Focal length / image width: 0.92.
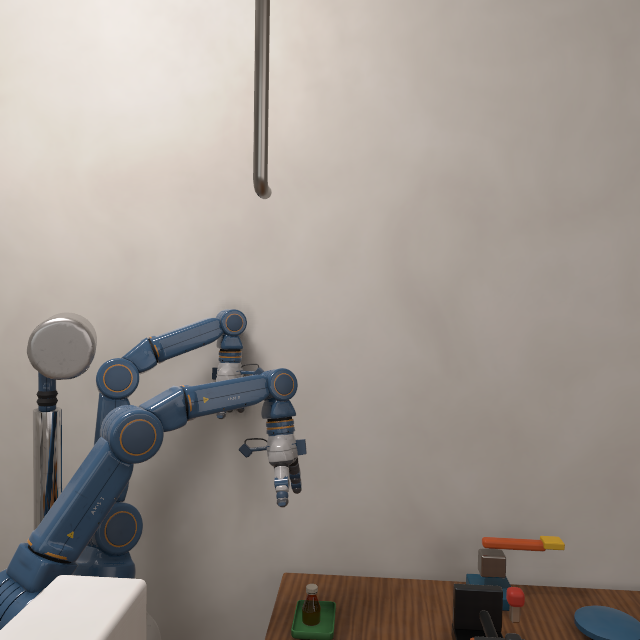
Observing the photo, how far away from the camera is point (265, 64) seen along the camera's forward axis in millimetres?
631

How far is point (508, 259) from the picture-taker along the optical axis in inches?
60.11

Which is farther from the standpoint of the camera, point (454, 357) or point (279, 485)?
point (454, 357)

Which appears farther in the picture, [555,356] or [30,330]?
[30,330]

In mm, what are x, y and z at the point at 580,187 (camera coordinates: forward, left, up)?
(1505, -662, 337)

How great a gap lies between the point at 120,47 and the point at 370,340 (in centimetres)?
102.2

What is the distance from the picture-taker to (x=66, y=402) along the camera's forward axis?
5.352ft

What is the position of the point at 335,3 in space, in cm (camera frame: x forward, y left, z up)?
(152.7, -4.0, 81.6)

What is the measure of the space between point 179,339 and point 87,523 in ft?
1.723

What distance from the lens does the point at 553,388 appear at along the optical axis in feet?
5.034

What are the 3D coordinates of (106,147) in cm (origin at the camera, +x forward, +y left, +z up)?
(158.9, 57.3, 46.3)

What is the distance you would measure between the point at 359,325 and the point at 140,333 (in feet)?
1.946

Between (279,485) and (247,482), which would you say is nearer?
(279,485)

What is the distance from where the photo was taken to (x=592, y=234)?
1.509 meters

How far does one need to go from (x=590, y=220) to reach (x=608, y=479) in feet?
2.198

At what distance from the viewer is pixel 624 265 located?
150.7cm

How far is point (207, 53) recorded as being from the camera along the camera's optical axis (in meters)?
1.557

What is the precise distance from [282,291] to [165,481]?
613 mm

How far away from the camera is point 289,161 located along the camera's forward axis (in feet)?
5.102

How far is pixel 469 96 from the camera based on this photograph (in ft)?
4.967

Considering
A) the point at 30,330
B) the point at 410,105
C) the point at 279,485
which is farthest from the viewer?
the point at 30,330

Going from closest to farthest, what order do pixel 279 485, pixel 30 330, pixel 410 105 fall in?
1. pixel 279 485
2. pixel 410 105
3. pixel 30 330

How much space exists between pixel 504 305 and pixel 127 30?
1.228 meters
